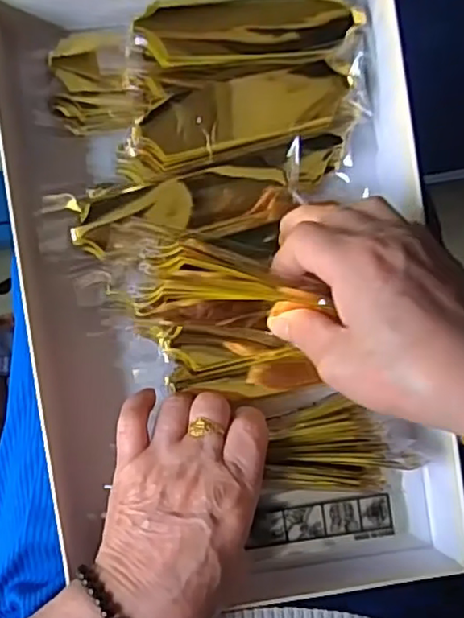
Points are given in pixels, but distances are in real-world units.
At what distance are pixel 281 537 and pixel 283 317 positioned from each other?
0.131 meters

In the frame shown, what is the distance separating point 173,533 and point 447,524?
15.9 cm

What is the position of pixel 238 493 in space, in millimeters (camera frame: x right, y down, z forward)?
(3, 87, 291)

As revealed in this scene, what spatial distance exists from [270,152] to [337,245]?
10.8 centimetres

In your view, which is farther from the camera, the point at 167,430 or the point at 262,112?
the point at 262,112

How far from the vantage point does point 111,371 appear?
35.8 cm

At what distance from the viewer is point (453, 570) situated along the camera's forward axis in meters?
0.328

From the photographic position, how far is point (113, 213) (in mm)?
351

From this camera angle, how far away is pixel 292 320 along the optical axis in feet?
1.036

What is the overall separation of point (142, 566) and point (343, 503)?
5.33 inches

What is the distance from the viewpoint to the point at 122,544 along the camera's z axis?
0.938 ft

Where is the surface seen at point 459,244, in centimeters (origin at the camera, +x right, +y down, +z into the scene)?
(36.6, -10.0, 108.6)

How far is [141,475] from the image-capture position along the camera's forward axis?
0.297m

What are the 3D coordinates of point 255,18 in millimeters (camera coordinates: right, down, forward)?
(12, -160, 376)

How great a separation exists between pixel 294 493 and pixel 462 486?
0.293 ft

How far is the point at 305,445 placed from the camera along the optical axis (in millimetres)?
327

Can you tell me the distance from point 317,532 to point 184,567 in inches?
4.31

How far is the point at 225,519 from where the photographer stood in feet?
0.937

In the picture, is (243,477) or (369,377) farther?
(243,477)

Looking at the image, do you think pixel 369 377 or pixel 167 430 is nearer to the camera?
pixel 369 377

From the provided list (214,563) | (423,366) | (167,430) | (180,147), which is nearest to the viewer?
(423,366)

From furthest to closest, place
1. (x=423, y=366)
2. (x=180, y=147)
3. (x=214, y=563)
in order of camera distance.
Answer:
(x=180, y=147) > (x=214, y=563) > (x=423, y=366)

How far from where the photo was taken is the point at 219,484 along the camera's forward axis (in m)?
0.291
